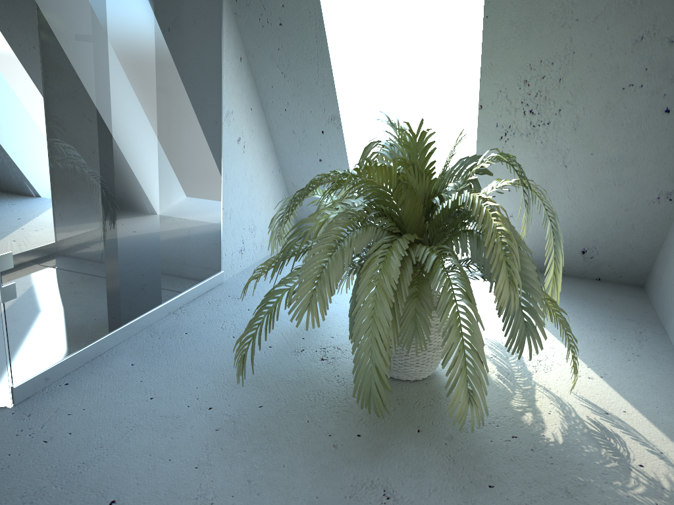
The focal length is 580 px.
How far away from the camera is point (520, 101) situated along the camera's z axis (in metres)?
2.50

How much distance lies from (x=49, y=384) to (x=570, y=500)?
1563 millimetres

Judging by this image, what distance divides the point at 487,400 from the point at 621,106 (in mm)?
1348

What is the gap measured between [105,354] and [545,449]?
149 cm

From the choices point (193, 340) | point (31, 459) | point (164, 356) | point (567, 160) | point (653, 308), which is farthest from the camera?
point (653, 308)

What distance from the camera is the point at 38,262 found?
5.71ft

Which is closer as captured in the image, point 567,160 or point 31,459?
point 31,459

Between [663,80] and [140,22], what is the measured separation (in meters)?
1.95

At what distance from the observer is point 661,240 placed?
2885 millimetres

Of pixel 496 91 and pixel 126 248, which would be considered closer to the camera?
pixel 126 248

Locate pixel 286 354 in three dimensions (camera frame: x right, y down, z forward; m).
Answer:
(-0.19, 0.38, 2.15)

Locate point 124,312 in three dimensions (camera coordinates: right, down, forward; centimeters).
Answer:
(-79, 22, 216)

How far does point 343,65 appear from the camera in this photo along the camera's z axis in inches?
111

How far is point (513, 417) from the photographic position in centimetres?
183

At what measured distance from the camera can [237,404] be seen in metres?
1.81

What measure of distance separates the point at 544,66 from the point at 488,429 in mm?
1455

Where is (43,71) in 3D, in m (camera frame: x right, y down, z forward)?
(-0.83, -0.51, 1.65)

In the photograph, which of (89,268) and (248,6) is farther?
(248,6)

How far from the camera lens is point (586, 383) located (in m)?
2.08

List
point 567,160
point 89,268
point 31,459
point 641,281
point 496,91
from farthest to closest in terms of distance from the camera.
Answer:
point 641,281
point 567,160
point 496,91
point 89,268
point 31,459

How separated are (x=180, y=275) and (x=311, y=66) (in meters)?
1.12

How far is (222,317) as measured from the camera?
244cm

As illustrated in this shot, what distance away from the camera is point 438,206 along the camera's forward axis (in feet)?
6.29
